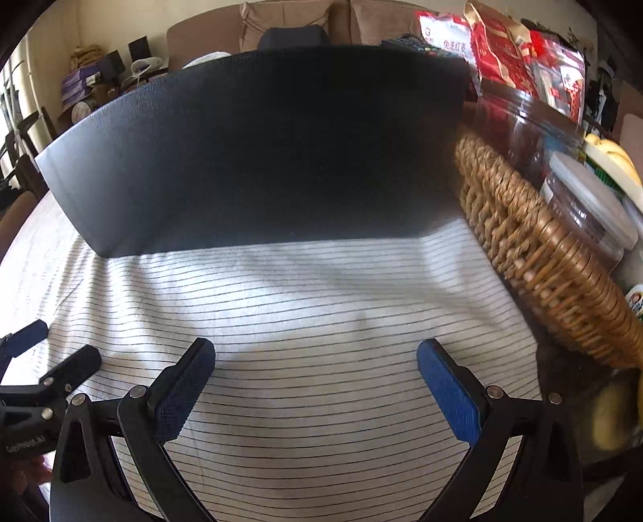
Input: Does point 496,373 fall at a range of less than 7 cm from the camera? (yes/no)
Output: no
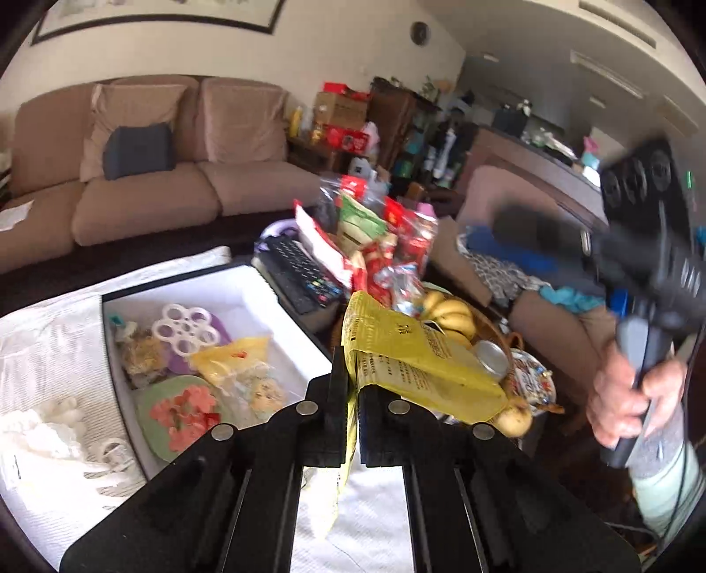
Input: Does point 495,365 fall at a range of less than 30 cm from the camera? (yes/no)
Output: no
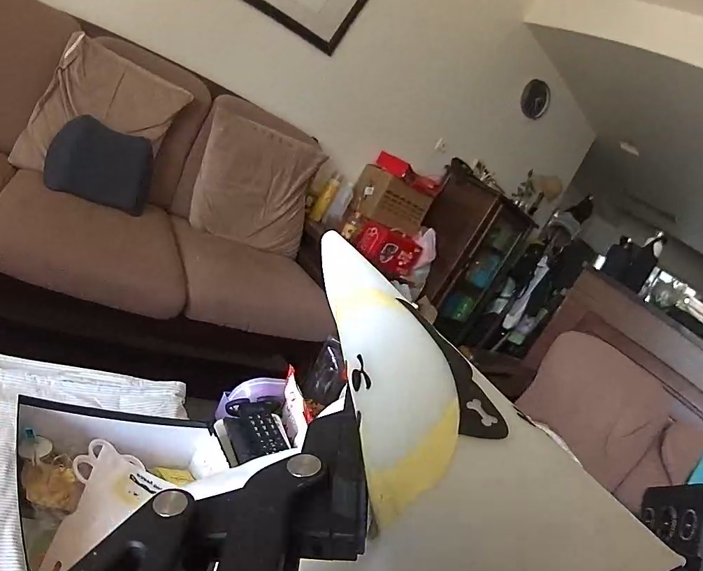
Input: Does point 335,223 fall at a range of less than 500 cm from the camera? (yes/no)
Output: yes
